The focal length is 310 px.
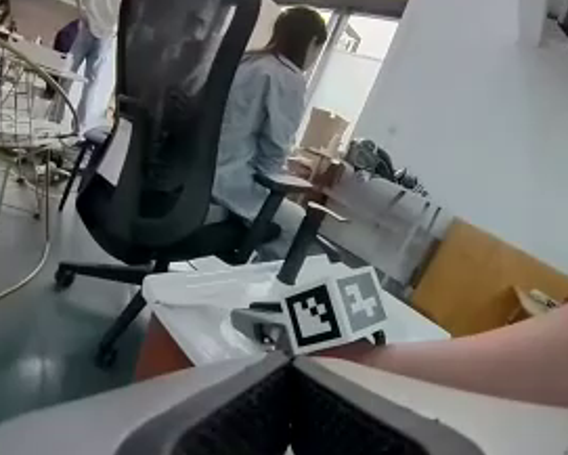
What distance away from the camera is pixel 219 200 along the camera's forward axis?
86.7 centimetres

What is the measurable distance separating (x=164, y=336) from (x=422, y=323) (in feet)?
2.019

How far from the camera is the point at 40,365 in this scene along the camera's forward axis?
707mm

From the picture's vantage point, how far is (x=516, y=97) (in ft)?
7.338

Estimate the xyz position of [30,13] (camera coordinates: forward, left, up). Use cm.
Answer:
(406.2, 461.6, 377.6)

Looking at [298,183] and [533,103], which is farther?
[533,103]

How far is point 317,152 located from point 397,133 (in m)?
0.852

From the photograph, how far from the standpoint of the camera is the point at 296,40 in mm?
959

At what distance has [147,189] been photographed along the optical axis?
2.371 feet

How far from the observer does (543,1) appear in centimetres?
150.9

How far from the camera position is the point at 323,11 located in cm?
363.0

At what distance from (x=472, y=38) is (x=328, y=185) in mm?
2015

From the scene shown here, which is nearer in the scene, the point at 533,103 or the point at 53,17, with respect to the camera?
the point at 533,103

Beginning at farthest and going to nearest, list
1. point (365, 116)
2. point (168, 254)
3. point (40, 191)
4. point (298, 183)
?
point (365, 116) > point (40, 191) > point (298, 183) > point (168, 254)

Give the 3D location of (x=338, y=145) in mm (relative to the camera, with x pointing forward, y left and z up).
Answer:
(2807, -501, 749)

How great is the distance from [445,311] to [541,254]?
0.949 metres

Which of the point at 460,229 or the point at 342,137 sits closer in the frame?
the point at 460,229

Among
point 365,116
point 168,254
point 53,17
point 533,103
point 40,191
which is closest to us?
point 168,254

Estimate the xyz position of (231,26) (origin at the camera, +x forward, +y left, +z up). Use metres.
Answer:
(0.533, 0.102, 0.385)

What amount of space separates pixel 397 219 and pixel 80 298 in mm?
2480

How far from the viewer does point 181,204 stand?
0.698 meters

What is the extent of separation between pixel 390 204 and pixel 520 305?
51.56 inches

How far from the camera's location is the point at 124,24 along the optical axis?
70.3 centimetres
